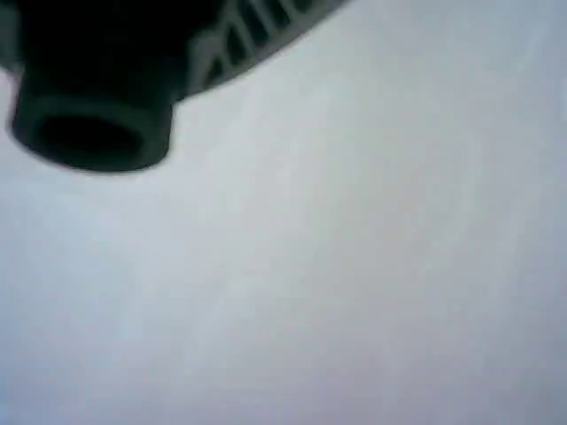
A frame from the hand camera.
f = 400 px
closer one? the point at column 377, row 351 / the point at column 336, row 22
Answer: Pretty sure it's the point at column 336, row 22.
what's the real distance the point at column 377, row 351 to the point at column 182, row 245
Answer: Approximately 0.148 meters.
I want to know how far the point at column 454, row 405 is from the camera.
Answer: Roughly 0.277 meters.
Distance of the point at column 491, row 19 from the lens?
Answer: I'd estimate 0.233 meters.
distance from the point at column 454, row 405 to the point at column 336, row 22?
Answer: ~0.262 meters
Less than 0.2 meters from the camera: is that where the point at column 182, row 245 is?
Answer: no
